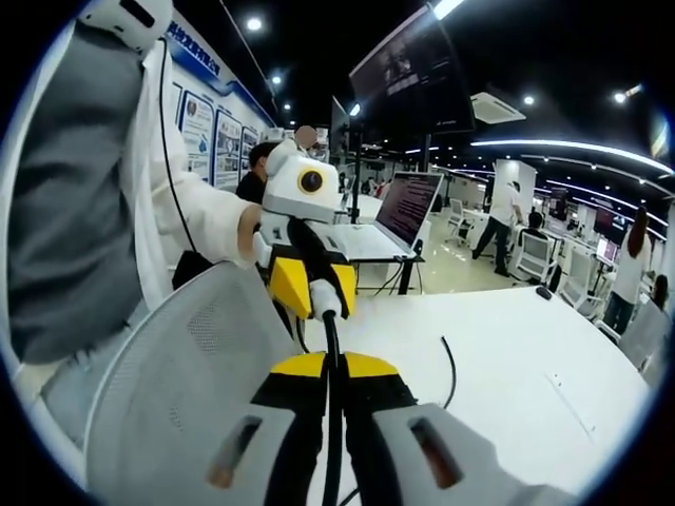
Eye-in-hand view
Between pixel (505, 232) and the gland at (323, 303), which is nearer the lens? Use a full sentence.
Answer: For the gland at (323, 303) versus pixel (505, 232), closer to the camera is the gland at (323, 303).
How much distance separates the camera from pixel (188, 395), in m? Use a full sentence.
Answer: Pixel (188, 395) sits 0.155 meters from the camera.
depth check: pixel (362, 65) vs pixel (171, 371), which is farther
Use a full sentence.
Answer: Given pixel (362, 65) and pixel (171, 371), the farther one from the lens is pixel (362, 65).
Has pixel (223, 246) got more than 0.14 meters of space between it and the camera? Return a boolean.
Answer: True
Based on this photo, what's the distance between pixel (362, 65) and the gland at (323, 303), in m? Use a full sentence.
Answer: The 3D distance between pixel (362, 65) and the gland at (323, 303) comes to 0.885 meters.
